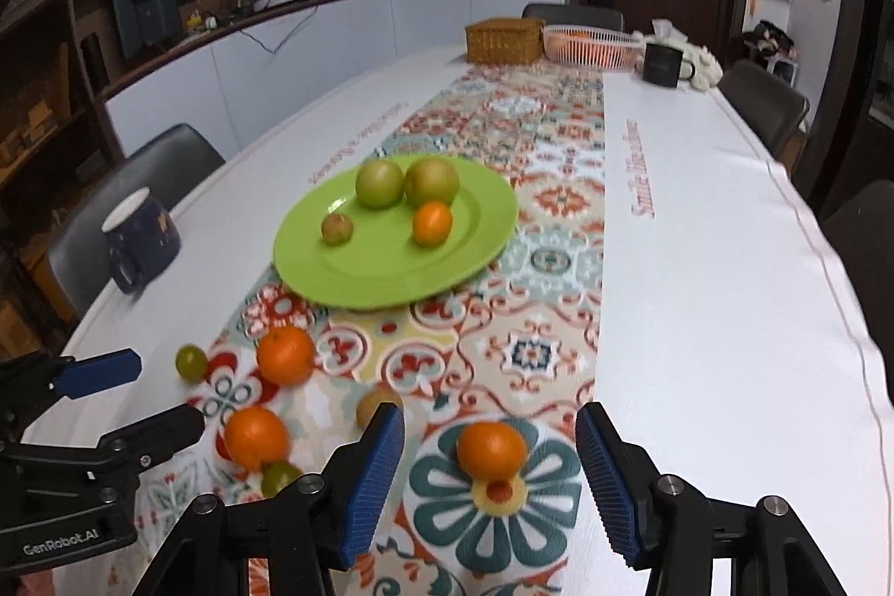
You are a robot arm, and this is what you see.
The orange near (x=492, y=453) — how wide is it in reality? approximately 3.5 cm
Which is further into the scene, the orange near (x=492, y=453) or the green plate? the green plate
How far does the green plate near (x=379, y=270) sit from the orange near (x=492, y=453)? approximately 17.4 cm
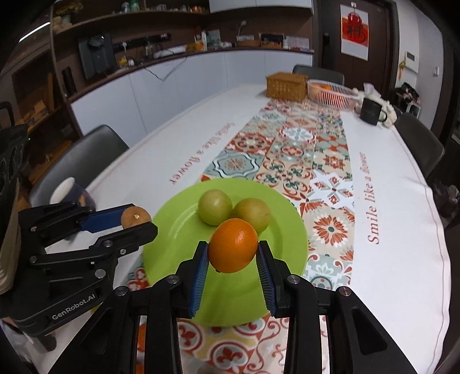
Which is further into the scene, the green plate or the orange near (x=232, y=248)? the green plate
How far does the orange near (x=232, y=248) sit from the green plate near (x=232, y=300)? approximately 10.7 cm
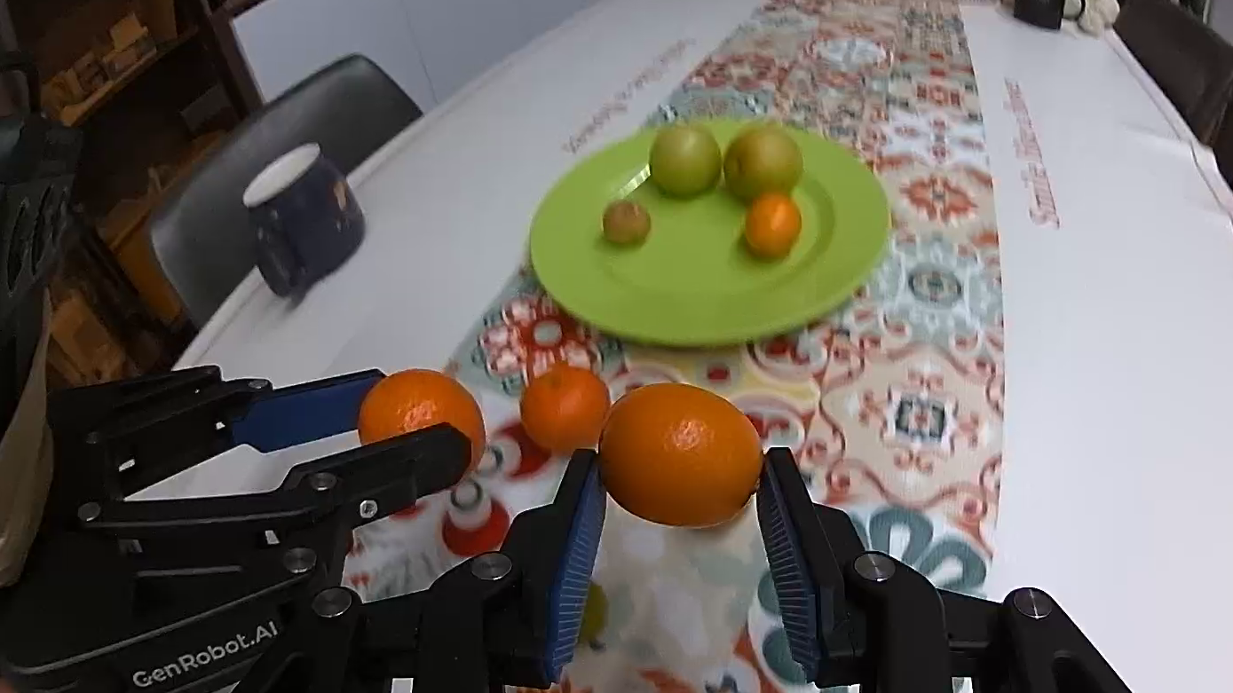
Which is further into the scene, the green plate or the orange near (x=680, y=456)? the green plate
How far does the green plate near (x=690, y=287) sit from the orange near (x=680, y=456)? approximately 20.1 cm
